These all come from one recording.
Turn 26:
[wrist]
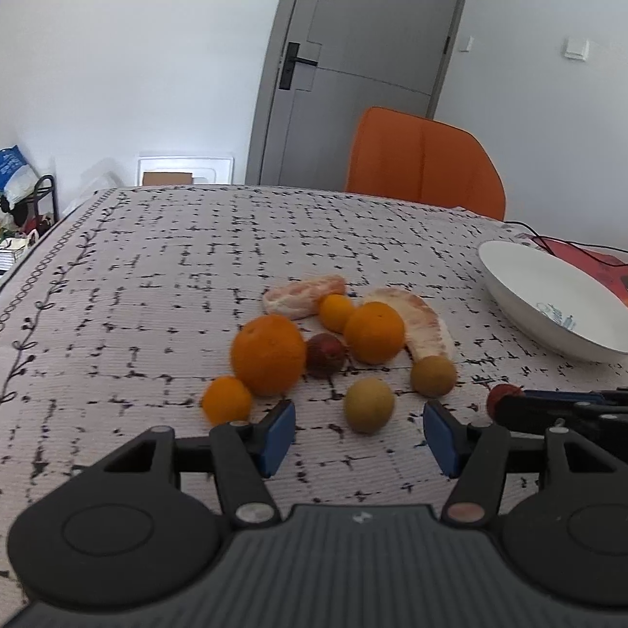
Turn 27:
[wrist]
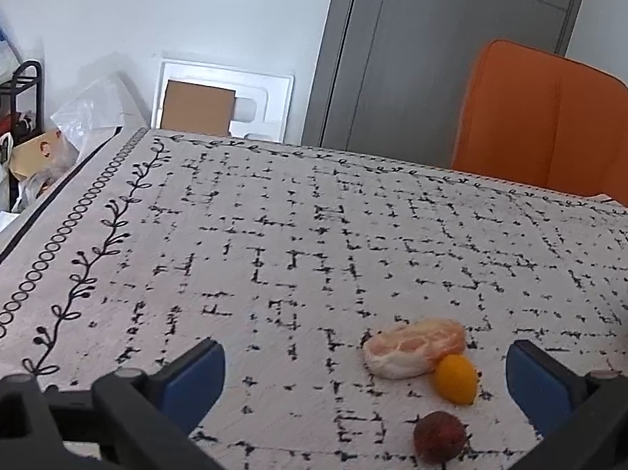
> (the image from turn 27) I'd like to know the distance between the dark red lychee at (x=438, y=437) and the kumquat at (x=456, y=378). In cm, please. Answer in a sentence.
As the crow flies, the dark red lychee at (x=438, y=437) to the kumquat at (x=456, y=378) is 4.5 cm.
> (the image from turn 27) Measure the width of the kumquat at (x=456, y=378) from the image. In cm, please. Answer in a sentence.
The real width of the kumquat at (x=456, y=378) is roughly 2.5 cm.
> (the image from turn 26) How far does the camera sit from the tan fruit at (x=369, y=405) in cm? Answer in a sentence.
The tan fruit at (x=369, y=405) has a depth from the camera of 17.4 cm.
